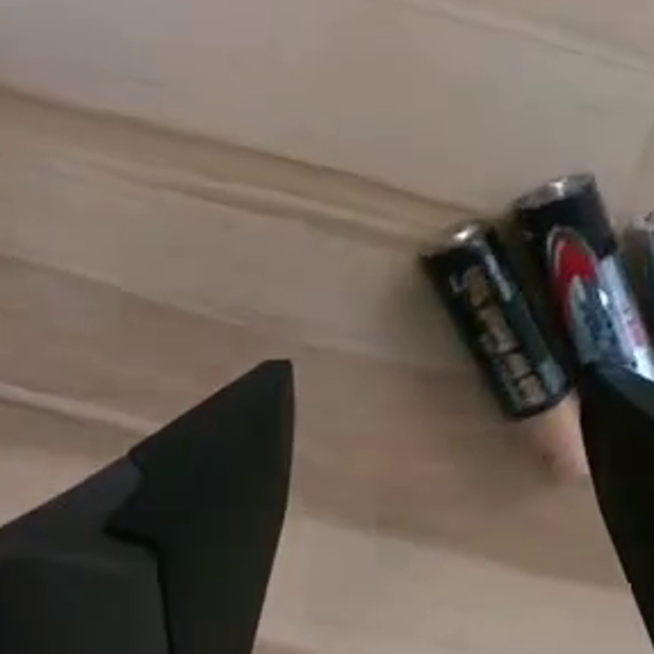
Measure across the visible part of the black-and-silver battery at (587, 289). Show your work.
True size: about 1.2 cm
Opposite edges: (555, 302), (622, 275)
Size in pixels = sqrt((622 - 555)^2 + (302 - 275)^2) = 72 px
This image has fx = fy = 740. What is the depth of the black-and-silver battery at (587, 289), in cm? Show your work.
Depth = focal length * true size / size in pixels = 740 * 1.2 / 72 = 12.3 cm
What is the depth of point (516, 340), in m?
0.129
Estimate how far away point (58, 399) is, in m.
0.144
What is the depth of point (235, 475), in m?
0.075
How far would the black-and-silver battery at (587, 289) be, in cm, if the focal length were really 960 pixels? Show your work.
Depth = focal length * true size / size in pixels = 960 * 1.2 / 72 = 16.0 cm
